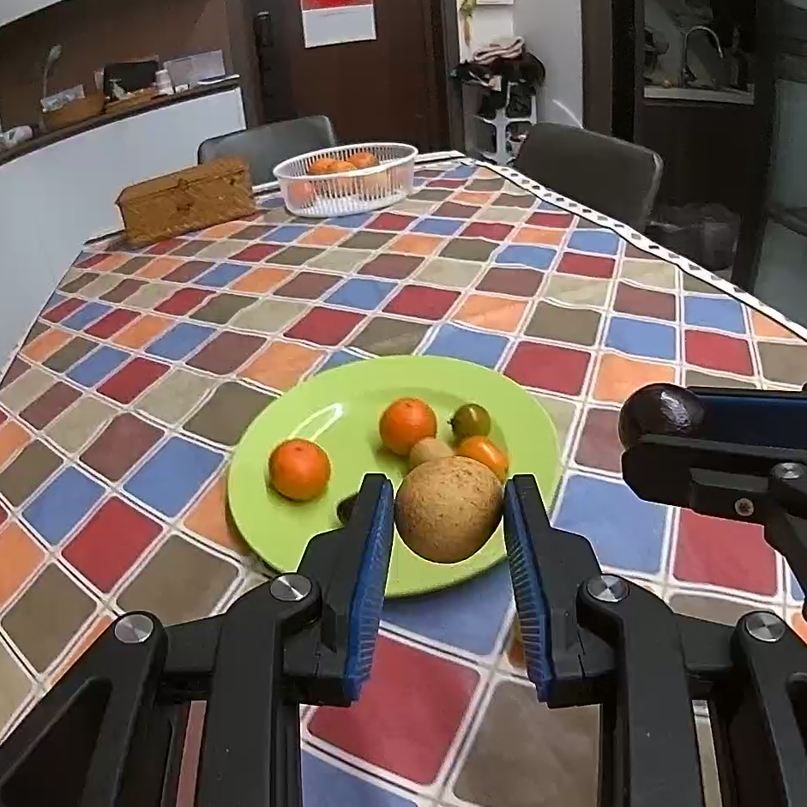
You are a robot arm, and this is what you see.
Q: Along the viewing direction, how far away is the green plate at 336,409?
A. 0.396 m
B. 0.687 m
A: A.
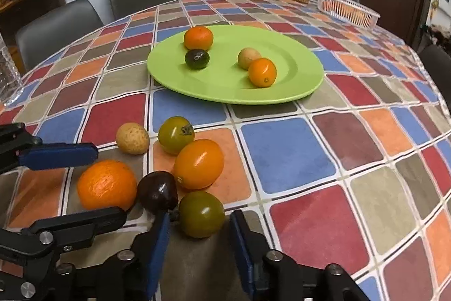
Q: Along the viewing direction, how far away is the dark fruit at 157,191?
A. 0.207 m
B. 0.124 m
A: B.
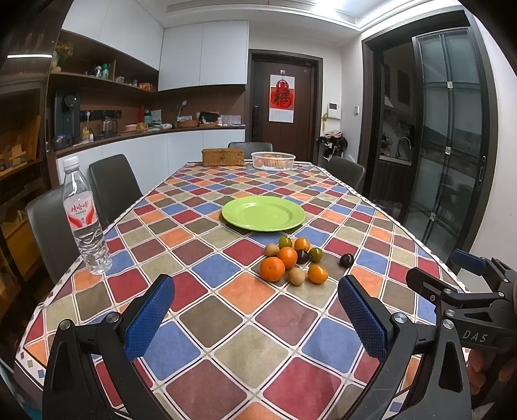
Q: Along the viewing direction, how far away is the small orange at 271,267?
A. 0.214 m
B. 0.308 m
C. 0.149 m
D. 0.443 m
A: B.
